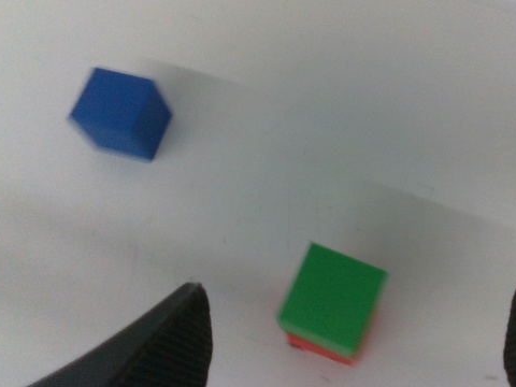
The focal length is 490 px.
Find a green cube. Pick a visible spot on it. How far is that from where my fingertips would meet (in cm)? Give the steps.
Where the fingertips would meet: pixel (358, 322), depth ≈ 11.9 cm
Green cube: pixel (327, 307), depth ≈ 27.1 cm
Ahead = object depth − fingertip depth = 27.1 − 11.9 = 15.2 cm
Right of the fingertips ≈ -0.9 cm
Down from the fingertips ≈ 3.3 cm
Total distance = √(ahead² + right² + down²) = √(15.2² + (-0.9)² + 3.3²) = 15.6 cm
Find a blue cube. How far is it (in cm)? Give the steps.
Location: (122, 114)
Opposite edges: (106, 148), (137, 76)
Apparent span = √((137 − 106)² + (148 − 76)²) = 78 px
True span ≈ 6.6 cm
Distance = focal length × true span ÷ apparent span = 490 × 6.6 ÷ 78 = 41.5 cm
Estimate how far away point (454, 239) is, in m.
0.40
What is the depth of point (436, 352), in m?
0.37
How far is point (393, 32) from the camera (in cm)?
47.5
